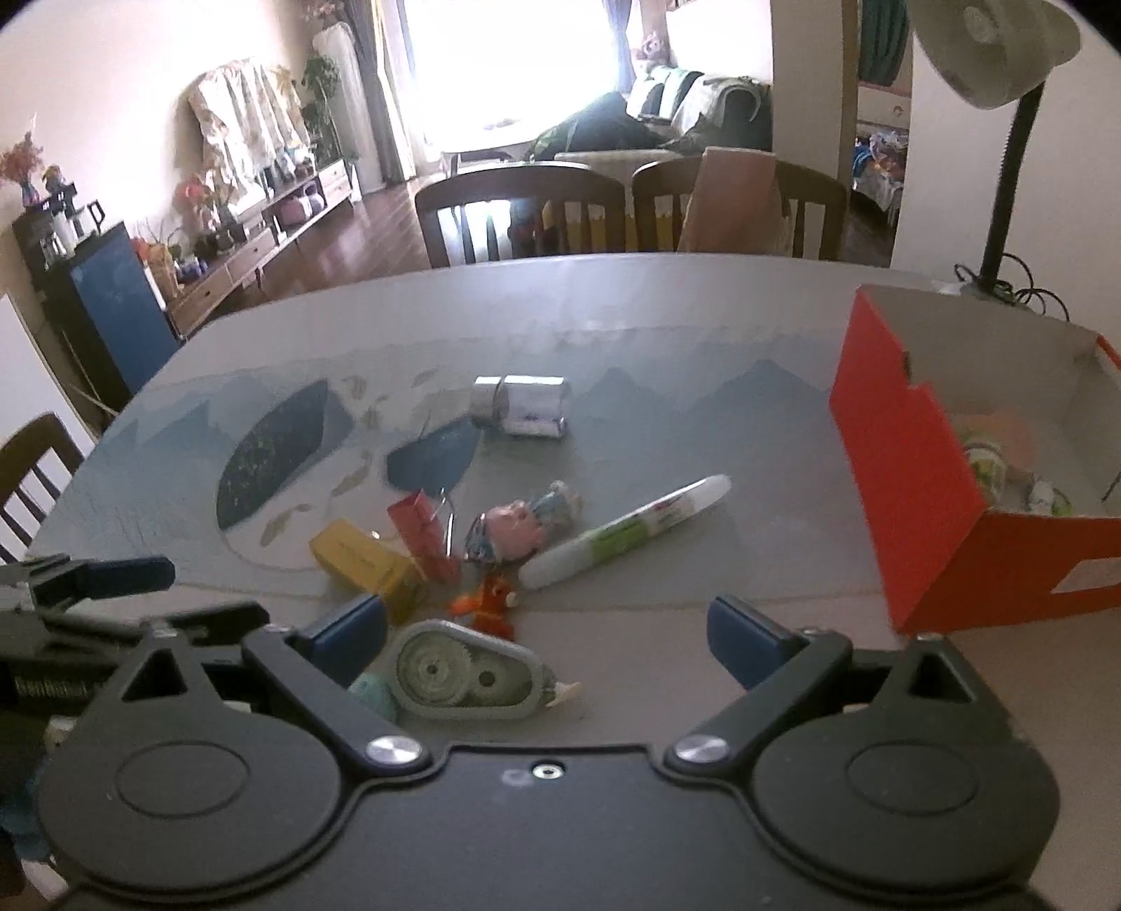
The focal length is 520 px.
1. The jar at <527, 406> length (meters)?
About 0.07 meters
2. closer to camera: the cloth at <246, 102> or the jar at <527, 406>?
The jar
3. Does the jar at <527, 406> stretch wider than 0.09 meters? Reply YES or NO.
NO
